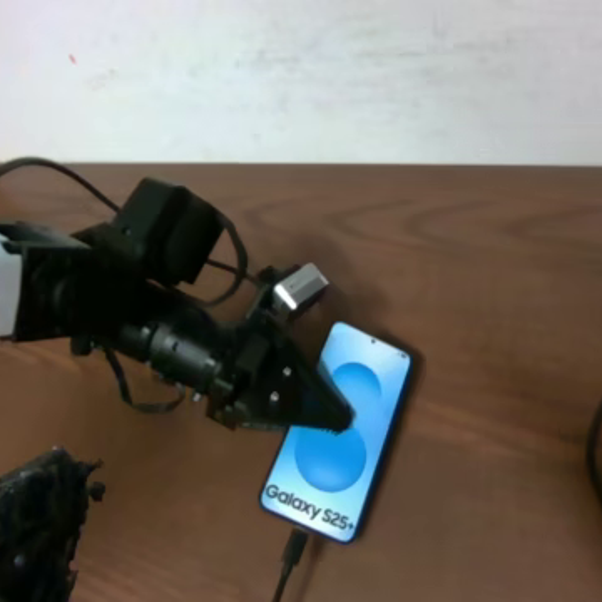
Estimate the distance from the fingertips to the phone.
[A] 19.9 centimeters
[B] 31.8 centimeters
B
